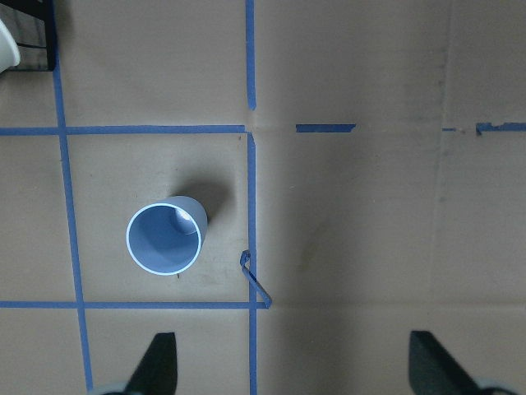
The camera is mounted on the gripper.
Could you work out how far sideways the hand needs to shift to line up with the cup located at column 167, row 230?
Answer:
The side-to-side move that centers the gripper on the cup located at column 167, row 230 is 138 mm to the left.
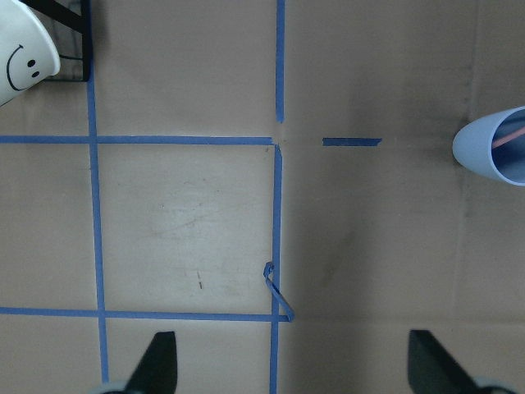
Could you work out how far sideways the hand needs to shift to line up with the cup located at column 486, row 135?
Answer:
The side-to-side move that centers the gripper on the cup located at column 486, row 135 is 209 mm to the right.
